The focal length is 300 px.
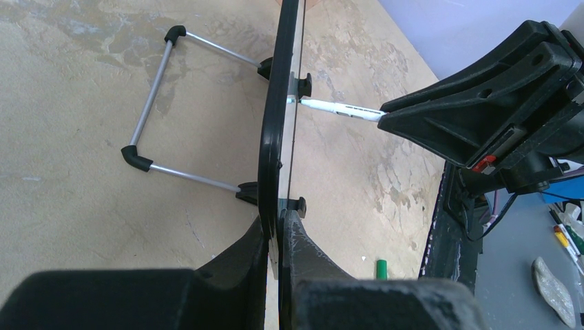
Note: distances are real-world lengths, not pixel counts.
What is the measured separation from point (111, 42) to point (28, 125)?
0.102m

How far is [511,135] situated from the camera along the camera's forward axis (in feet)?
0.689

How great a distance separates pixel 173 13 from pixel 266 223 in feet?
0.998

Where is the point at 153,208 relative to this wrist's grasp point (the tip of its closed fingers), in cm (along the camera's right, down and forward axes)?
(-10.7, 0.8, 8.9)

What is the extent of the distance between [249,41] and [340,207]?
234 millimetres

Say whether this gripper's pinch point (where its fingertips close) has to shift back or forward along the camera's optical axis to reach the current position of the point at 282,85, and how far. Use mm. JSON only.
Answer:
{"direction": "back", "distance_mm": 50}

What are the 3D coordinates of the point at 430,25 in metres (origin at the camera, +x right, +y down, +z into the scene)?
(0.305, -0.325, 0.669)

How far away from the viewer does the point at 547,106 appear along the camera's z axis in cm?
19.4

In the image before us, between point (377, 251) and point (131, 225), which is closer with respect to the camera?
point (131, 225)

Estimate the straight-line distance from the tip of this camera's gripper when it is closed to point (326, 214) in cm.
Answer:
20.0

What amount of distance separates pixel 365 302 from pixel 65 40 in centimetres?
31.2

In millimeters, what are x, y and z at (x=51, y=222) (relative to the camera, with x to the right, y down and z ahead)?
(-165, 37, 197)

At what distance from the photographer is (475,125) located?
227 mm

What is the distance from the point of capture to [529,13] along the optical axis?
22.92 inches

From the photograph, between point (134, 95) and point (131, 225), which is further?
point (134, 95)

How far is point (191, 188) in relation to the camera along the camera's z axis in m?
0.261

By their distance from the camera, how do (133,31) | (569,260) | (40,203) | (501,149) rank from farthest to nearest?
(569,260) → (133,31) → (501,149) → (40,203)

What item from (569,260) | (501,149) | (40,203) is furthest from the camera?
(569,260)

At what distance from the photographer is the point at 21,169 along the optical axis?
7.77 inches

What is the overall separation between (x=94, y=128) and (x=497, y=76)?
303 millimetres

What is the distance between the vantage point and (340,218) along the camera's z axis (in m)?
0.353

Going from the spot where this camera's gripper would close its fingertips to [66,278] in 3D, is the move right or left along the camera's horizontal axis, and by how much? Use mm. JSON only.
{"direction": "left", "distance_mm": 19}

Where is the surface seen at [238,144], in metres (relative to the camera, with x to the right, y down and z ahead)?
(-0.059, -0.024, 0.305)

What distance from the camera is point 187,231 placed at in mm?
247

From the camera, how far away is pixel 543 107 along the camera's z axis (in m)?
0.197

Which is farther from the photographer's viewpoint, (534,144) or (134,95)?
(134,95)

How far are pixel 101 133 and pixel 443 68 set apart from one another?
29.11 inches
